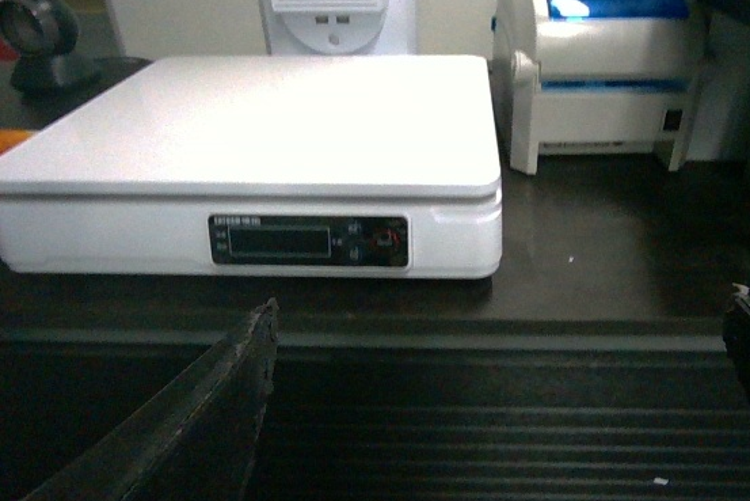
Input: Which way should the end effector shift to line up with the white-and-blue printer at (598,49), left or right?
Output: right
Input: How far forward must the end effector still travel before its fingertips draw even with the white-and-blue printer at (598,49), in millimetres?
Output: 405 mm
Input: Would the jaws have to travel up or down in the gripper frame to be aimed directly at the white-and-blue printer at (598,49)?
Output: down
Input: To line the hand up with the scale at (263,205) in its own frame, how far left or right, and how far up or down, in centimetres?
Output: left 12.9 cm, down 11.2 cm
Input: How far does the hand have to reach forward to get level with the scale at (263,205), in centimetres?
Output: 22.5 cm
